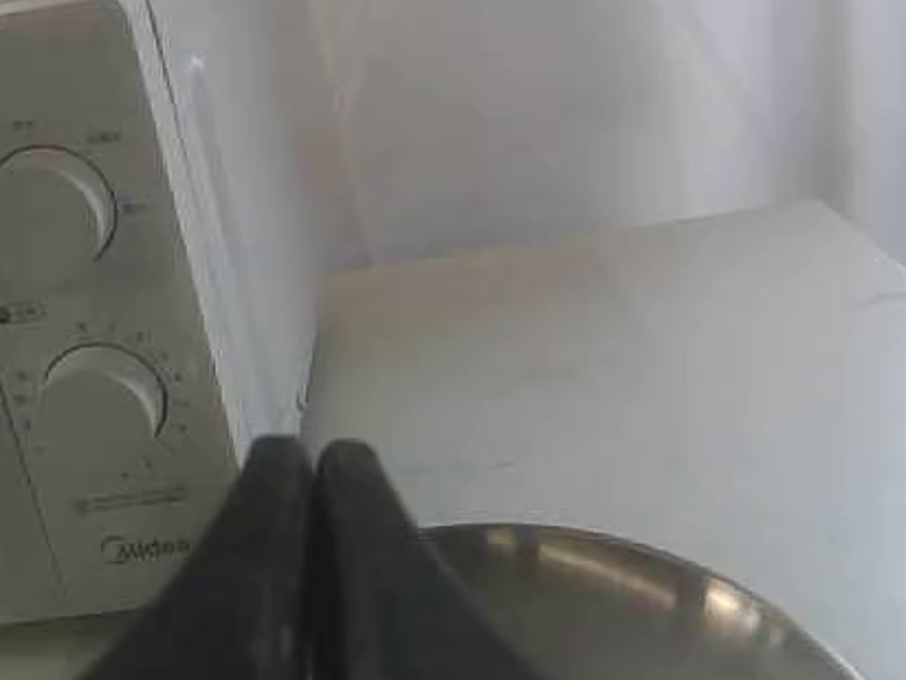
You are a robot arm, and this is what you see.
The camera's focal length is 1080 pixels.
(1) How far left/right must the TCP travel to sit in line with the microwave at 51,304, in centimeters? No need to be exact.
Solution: Roughly 9 centimeters to the left for the microwave at 51,304.
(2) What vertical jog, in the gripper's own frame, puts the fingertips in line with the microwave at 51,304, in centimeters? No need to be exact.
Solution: The up/down offset of the microwave at 51,304 from the tool axis, in the gripper's own frame, is 9 centimeters down.
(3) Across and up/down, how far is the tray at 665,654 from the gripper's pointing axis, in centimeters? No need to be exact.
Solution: Aligning the claw with the tray at 665,654 in the tool frame takes 13 centimeters to the right and 20 centimeters down.
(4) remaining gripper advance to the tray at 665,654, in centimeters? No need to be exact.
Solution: About 20 centimeters.
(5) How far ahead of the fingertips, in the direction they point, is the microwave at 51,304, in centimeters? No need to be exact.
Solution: 25 centimeters ahead.
